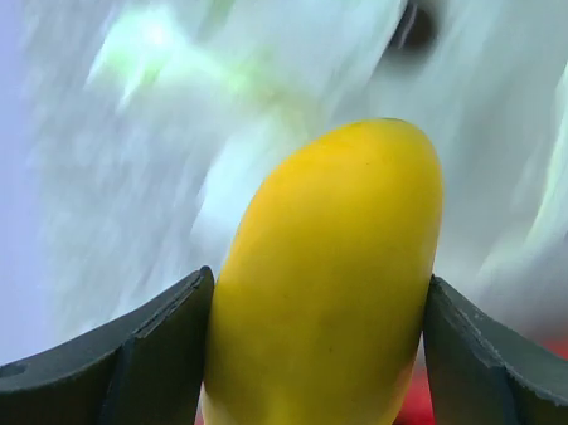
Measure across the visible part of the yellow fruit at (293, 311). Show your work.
True size ≈ 5.5 cm
Edges: (214, 297), (419, 334)
Apparent size = √((419 - 214)² + (334 - 297)²) = 208 px
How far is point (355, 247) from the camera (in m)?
0.12
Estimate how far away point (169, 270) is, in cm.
51.6
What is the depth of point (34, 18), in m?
0.62
